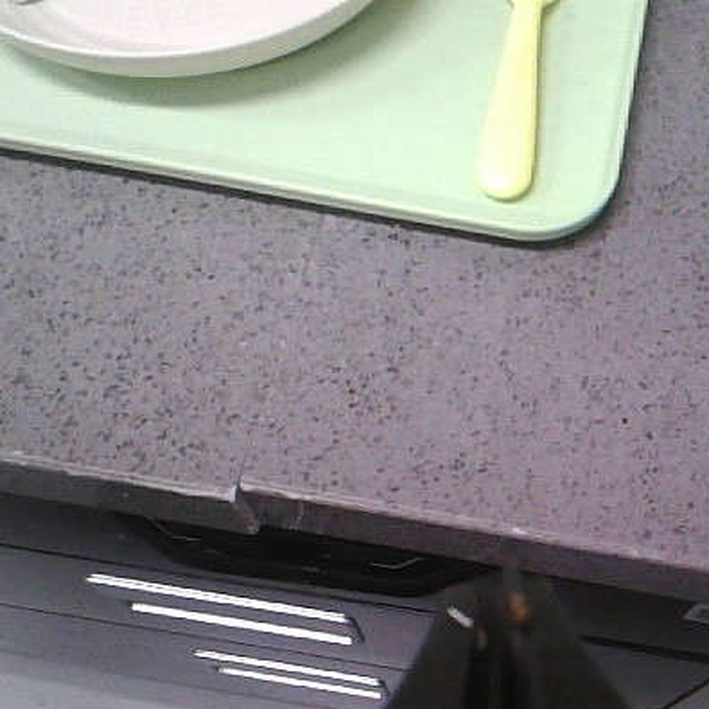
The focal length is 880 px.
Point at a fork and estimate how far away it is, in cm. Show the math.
Pixel: (516, 108)
Endpoints: (491, 95), (538, 101)
Size in pixels = √((538 - 491)² + (101 - 95)²) = 47 px
Physical size ≈ 2.0 cm
Depth = focal length · physical size / size in pixels = 880 · 2.0 / 47 = 37.4 cm
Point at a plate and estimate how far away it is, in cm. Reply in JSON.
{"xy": [146, 36], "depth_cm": 38.3}
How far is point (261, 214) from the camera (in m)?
0.350
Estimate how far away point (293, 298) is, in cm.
33.4
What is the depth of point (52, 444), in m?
0.306
